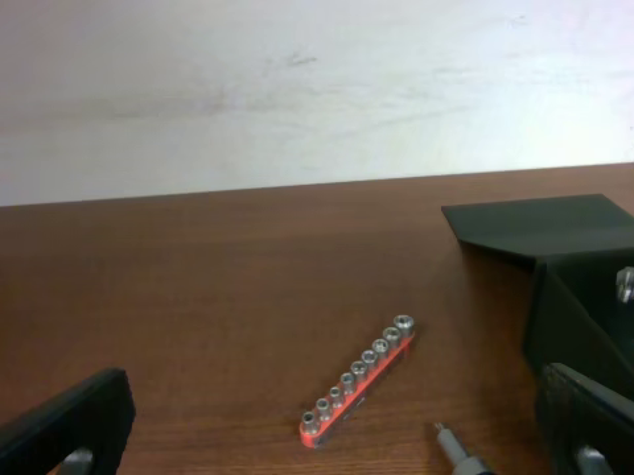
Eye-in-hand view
The distance between the lens and the point at <480, 304> is 37.2 cm.
As the crow flies, the point at <495, 455> to the point at <621, 290> is 14.5 cm.
Along the camera's viewing axis, the point at <19, 57> is 55.8 cm out.
Between the point at <157, 343> and the point at <621, 290>, the one lying at greater depth is the point at <157, 343>.
Along the camera's viewing axis, the point at <495, 455> is 25.2 cm out.
The distance between the lens and the point at <490, 378> is 30.2 cm.
From where the picture was taken, the point at <53, 309> is about 42.9 cm away.
The distance from the point at <490, 378> to the point at <157, 343> is 26.9 cm.
